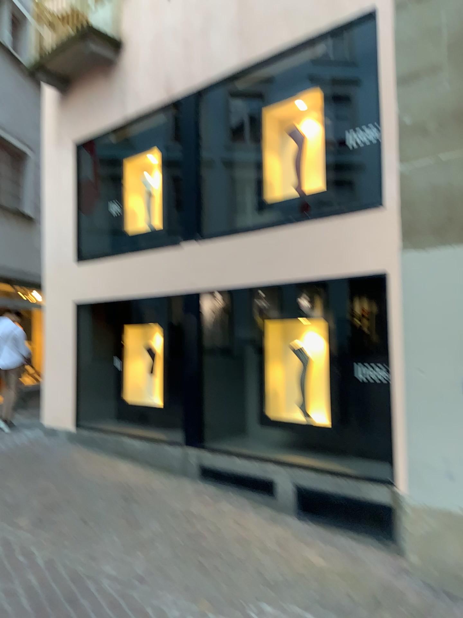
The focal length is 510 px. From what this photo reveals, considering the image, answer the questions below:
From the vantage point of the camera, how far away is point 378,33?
14.0ft

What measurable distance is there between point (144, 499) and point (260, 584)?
1.72 m

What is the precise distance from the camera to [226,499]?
16.1ft

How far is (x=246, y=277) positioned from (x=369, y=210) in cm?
134

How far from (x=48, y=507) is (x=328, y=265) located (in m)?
3.32

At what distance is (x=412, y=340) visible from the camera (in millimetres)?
3783

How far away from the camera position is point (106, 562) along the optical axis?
148 inches

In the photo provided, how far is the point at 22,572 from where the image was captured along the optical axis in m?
3.53

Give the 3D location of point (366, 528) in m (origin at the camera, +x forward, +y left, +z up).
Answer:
(4.16, -1.11, -1.84)

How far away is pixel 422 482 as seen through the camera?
12.0 feet

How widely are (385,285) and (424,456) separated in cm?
128

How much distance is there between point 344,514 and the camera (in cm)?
428

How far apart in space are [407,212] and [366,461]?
217 centimetres

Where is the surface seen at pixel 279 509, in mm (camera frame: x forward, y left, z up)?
(4637, -446, -1873)

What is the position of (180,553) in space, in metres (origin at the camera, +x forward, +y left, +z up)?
(3.94, 0.38, -1.92)

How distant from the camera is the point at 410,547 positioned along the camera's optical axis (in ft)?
12.1

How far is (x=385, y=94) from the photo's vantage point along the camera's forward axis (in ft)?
13.5
